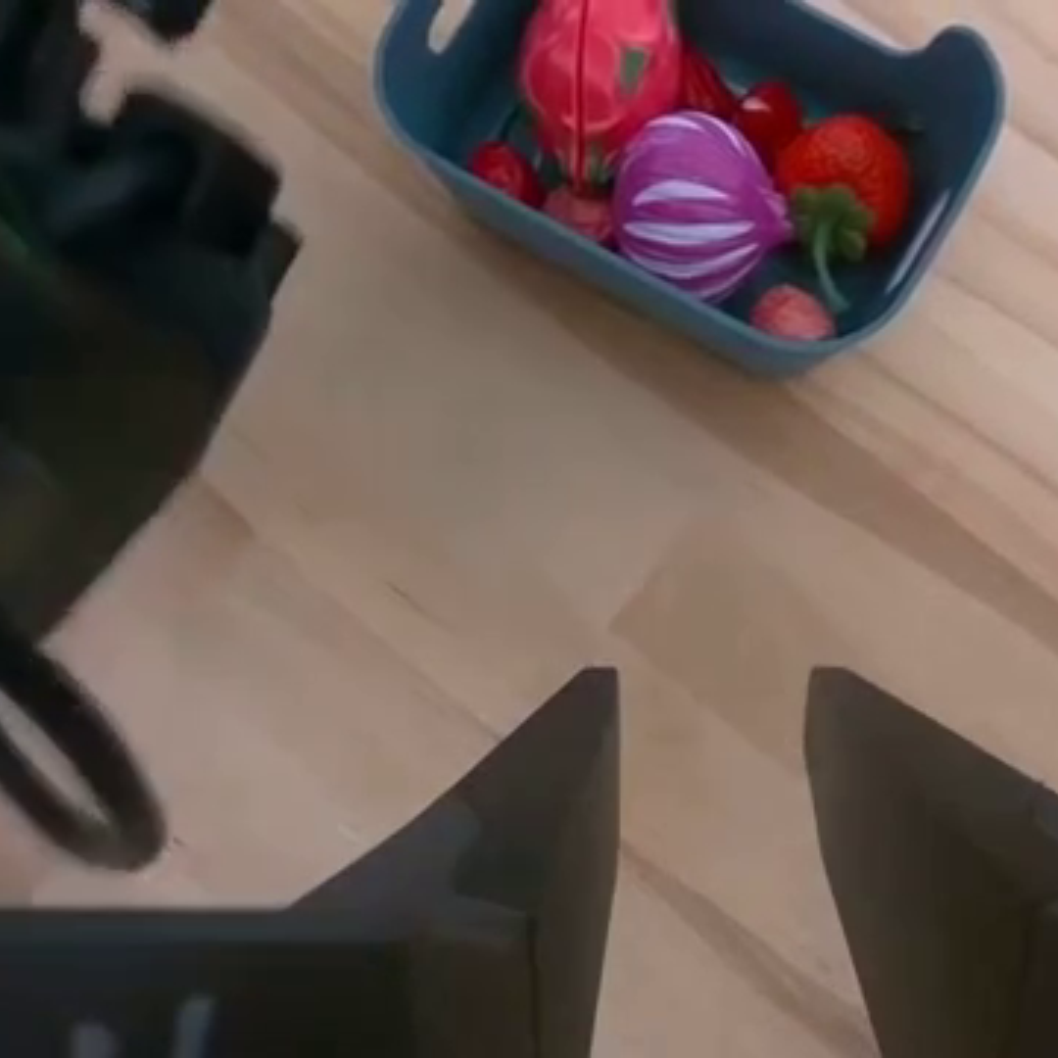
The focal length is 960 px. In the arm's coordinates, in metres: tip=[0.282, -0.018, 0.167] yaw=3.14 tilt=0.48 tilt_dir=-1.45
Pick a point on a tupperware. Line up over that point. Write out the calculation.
Tupperware: at (927, 89)
Where the gripper would land: (709, 665)
Gap right in the image ≈ 0.063 m
Gap up in the image ≈ 0.164 m
Image right, in the arm's axes = (cos(yaw), sin(yaw)) = (cos(3.14), sin(3.14)) = (-1.000, 0.002)
Image up, in the arm's axes = (-sin(yaw), cos(yaw)) = (-0.002, -1.000)
Move = gap right × image right + gap up × image up = 0.063 × (-1.000, 0.002) + 0.164 × (-0.002, -1.000) = (-0.063, -0.164) m
Target = tip + move = (0.282, -0.018) + (-0.063, -0.164) = (0.219, -0.182) m
Length of the move = √((-0.063)² + (-0.164)²) = 0.176 m
Lined up before moving (within 0.02 m)? 0.176 ≥ 0.02, so no
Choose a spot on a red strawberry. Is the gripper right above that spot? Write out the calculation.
Red strawberry: at (792, 312)
Where the gripper would land: (709, 665)
Gap right in the image ≈ 0.025 m
Gap up in the image ≈ 0.103 m
Image right, in the arm's axes = (cos(yaw), sin(yaw)) = (cos(3.14), sin(3.14)) = (-1.000, 0.002)
Image up, in the arm's axes = (-sin(yaw), cos(yaw)) = (-0.002, -1.000)
Move = gap right × image right + gap up × image up = 0.025 × (-1.000, 0.002) + 0.103 × (-0.002, -1.000) = (-0.025, -0.103) m
Target = tip + move = (0.282, -0.018) + (-0.025, -0.103) = (0.257, -0.121) m
Length of the move = √((-0.025)² + (-0.103)²) = 0.106 m
Lined up (within 0.02 m)? 0.106 ≥ 0.02, so no
